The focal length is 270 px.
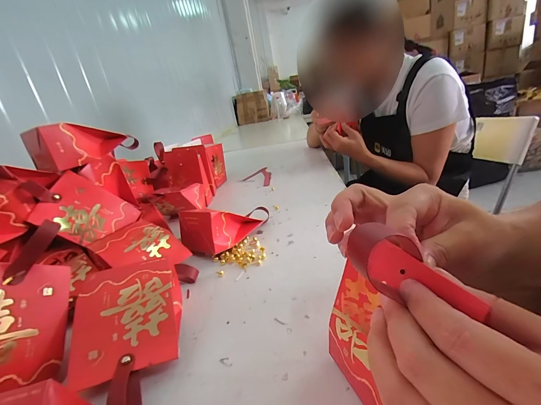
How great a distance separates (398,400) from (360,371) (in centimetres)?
7.2

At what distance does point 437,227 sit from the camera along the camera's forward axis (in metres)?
0.188

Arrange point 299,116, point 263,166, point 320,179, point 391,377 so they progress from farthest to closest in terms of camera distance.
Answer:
point 299,116 → point 263,166 → point 320,179 → point 391,377

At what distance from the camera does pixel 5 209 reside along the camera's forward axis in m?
0.318

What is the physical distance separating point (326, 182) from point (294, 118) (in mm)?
2311

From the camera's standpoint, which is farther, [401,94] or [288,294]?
[401,94]

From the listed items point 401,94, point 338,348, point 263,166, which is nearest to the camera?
point 338,348

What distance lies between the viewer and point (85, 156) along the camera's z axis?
391 mm

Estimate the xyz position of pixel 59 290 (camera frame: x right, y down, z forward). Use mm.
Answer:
(-197, 82, 251)

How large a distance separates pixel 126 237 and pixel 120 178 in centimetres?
13.5

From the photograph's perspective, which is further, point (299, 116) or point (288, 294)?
point (299, 116)

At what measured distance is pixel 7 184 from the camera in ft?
1.074

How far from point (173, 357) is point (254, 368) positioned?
0.232 feet

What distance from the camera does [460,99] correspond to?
2.234 ft

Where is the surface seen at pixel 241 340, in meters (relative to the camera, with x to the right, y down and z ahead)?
(-0.028, 0.131, 0.254)

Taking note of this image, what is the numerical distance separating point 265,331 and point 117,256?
220 millimetres

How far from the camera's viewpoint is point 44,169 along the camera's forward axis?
385 mm

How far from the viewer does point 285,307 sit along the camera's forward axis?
0.929ft

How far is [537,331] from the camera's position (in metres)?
0.117

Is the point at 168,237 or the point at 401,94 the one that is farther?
the point at 401,94

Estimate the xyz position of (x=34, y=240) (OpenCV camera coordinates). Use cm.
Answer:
(-21.2, 3.5, 24.2)

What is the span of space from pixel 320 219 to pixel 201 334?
268mm

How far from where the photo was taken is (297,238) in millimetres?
418
